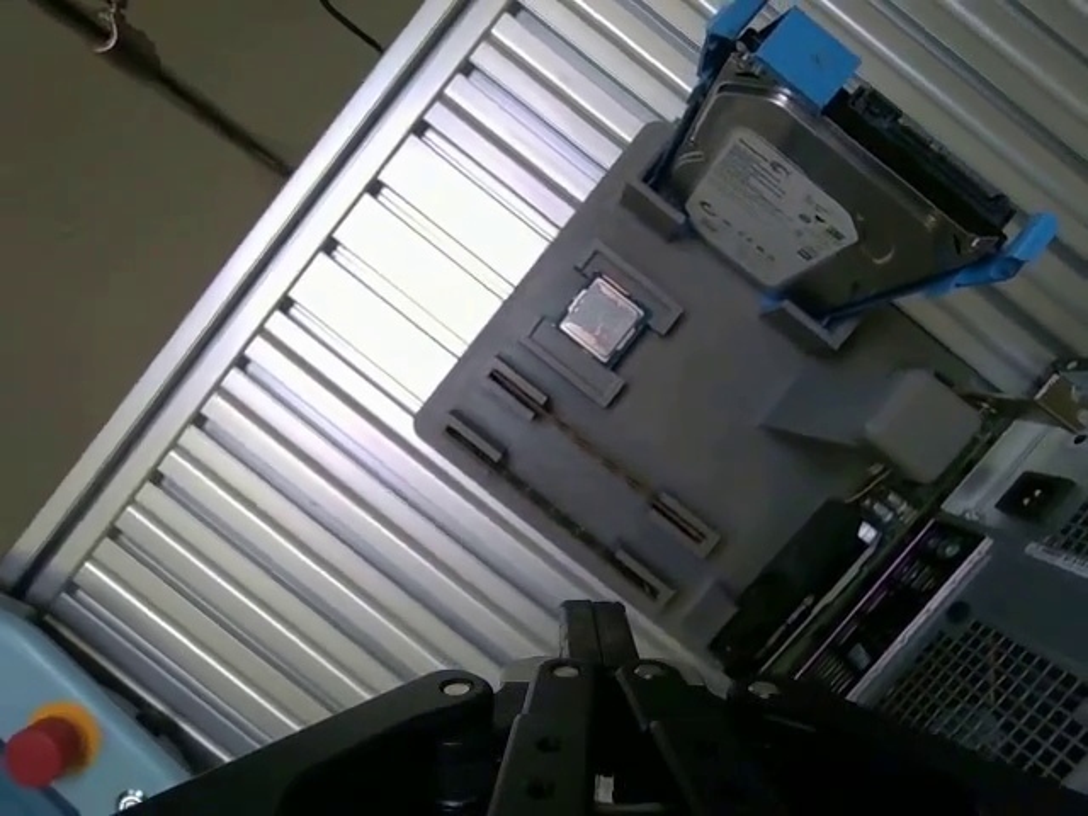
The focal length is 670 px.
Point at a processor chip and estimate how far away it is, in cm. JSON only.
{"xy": [602, 322], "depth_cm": 33.6}
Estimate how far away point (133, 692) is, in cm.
37.0
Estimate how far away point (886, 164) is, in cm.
19.9
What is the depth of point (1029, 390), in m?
0.351
